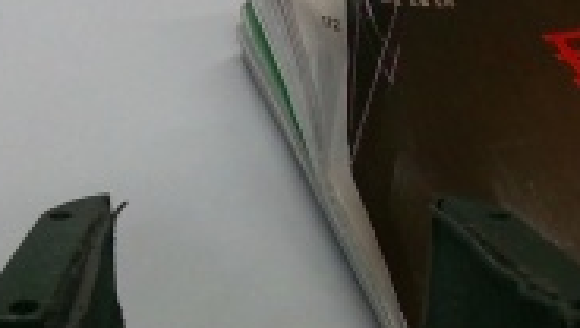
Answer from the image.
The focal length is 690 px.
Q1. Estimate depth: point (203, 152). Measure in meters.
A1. 0.155

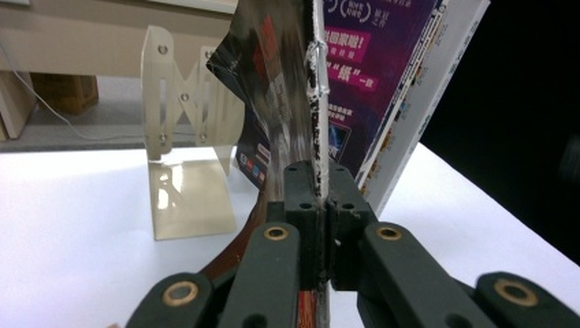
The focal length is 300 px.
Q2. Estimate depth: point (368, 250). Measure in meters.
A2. 0.069

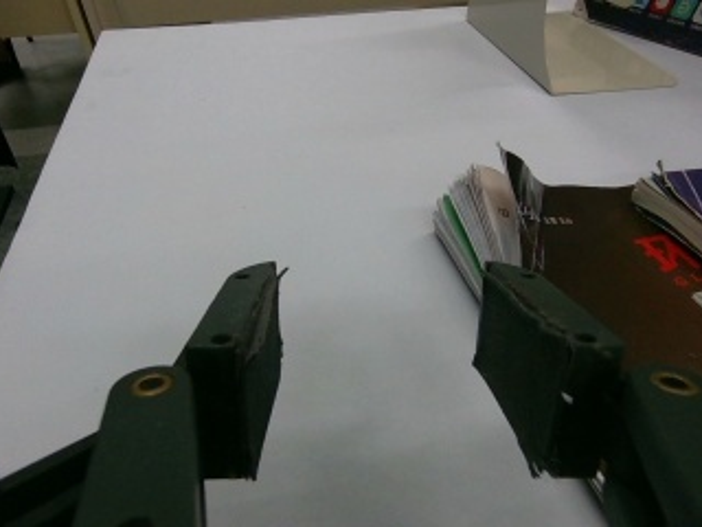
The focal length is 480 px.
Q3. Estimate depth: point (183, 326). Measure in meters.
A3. 0.151

